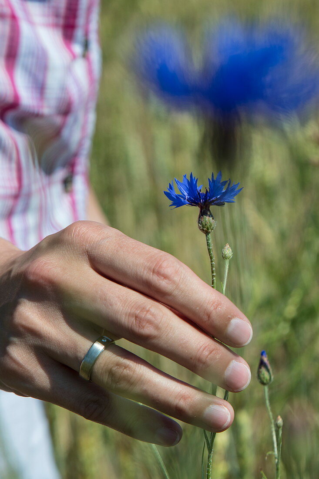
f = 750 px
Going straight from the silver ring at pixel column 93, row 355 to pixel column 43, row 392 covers 44 millimeters.
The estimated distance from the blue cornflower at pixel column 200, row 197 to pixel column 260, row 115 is 111 millimeters.
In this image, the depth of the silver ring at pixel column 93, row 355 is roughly 360 millimeters.
